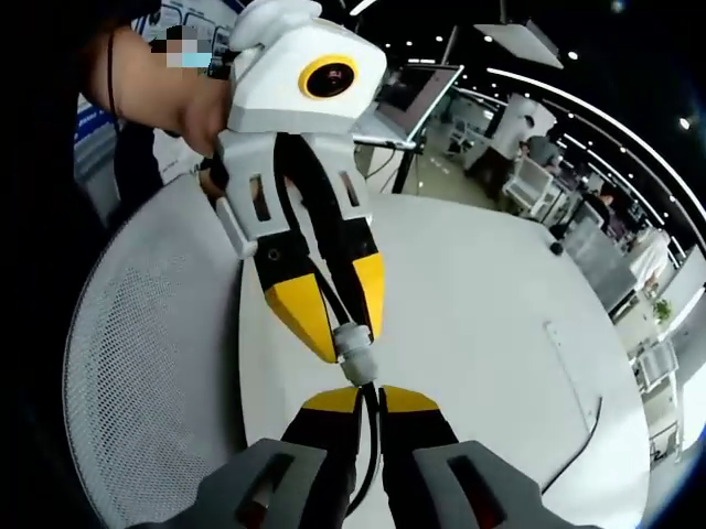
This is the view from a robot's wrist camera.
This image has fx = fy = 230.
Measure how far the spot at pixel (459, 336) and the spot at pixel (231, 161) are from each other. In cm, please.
35.7
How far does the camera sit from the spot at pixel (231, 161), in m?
0.088
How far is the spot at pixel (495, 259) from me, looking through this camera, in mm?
513
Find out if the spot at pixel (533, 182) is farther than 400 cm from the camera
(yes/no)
No.
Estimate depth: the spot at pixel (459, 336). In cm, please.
33.3
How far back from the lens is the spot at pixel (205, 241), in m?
0.265
